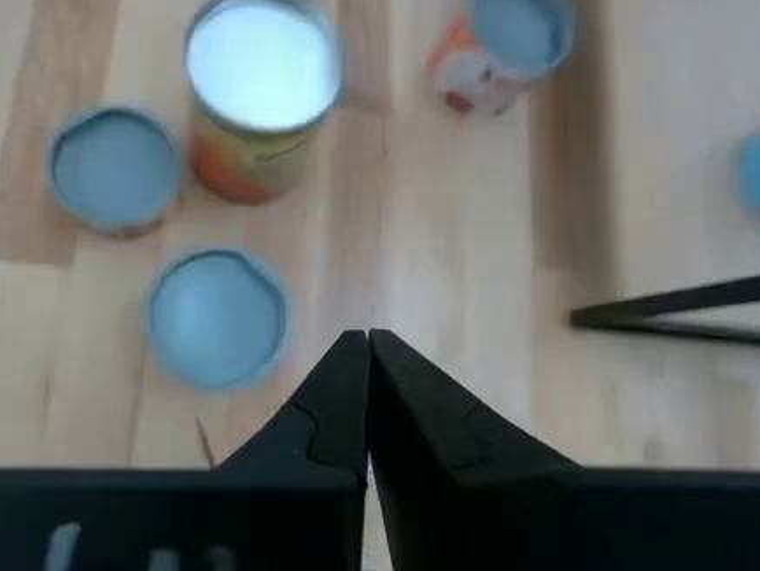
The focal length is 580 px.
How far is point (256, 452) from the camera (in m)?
0.064
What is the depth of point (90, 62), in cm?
32.7
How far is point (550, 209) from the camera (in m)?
0.365
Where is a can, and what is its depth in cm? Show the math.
Location: (261, 37)
Endpoints: (195, 94), (338, 94)
Span in the image = 338 − 195 = 143 px
Real span ≈ 5.9 cm
Depth = focal length × real span / span in the image = 580 × 5.9 / 143 = 23.9 cm
